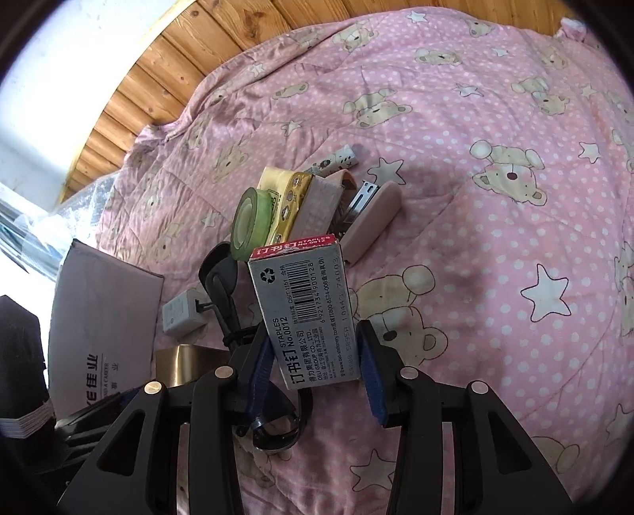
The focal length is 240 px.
Say the depth of the staple box at pixel <305, 313>. [mm] Leave out the unit. -> 100
Say the depth of the spot at pixel <317, 388>. [mm] Leave out the unit. -> 128
Say the depth of the spot at pixel <301, 318>. [mm] Leave out the unit. -> 100
Say the depth of the spot at pixel <354, 162>. [mm] Leave out the unit. -> 171
